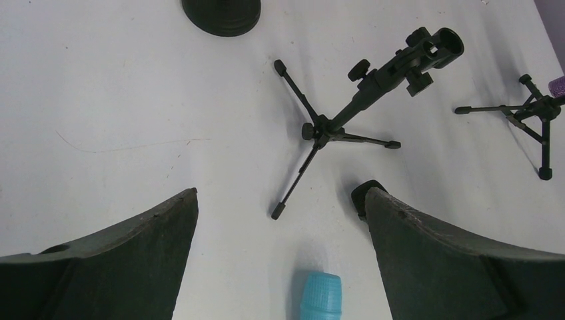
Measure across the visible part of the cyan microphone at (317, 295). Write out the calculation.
True size ≈ 4.3 cm
Endpoints: (302, 295), (342, 296)
Size in the image = √((342 − 302)² + (296 − 295)²) = 40 px
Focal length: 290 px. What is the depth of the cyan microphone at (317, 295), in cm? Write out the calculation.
Depth = focal length × true size / size in the image = 290 × 4.3 / 40 = 31.2 cm
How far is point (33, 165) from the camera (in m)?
0.297
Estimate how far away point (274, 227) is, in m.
0.346
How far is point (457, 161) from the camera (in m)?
0.448
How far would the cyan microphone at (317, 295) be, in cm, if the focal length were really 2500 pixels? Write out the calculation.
Depth = focal length × true size / size in the image = 2500 × 4.3 / 40 = 268.8 cm
